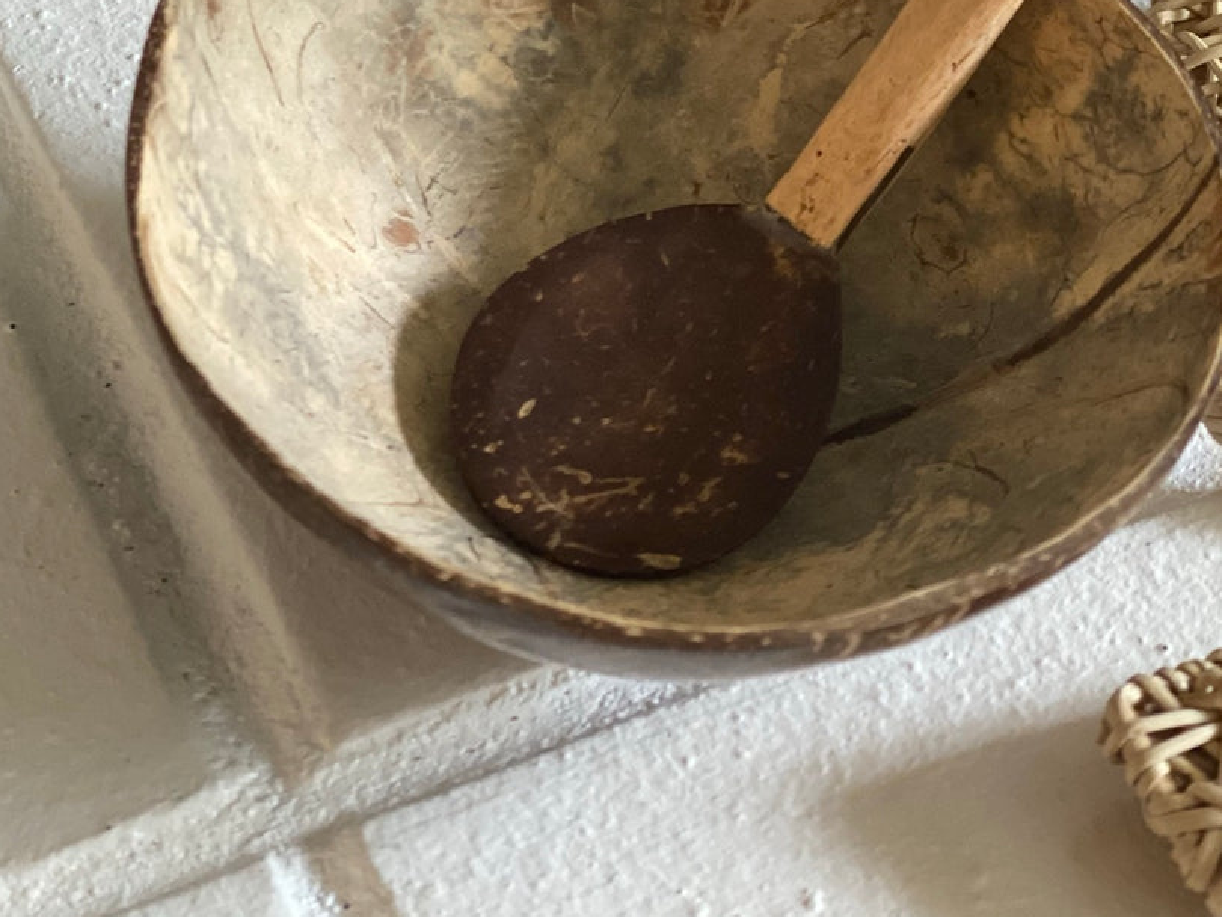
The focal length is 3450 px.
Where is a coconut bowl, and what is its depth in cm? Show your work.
Location: (649, 89)
Endpoints: (147, 64), (1221, 362)
Span in pixels = sqrt((1221 - 147)^2 + (362 - 64)^2) = 1115 px
Real span ≈ 13.9 cm
Distance = focal length * real span / span in pixels = 3450 * 13.9 / 1115 = 43.0 cm
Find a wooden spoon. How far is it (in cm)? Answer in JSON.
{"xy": [750, 296], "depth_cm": 42.2}
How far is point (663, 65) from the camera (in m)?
0.456
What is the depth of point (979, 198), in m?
0.440
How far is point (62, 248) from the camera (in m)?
0.444
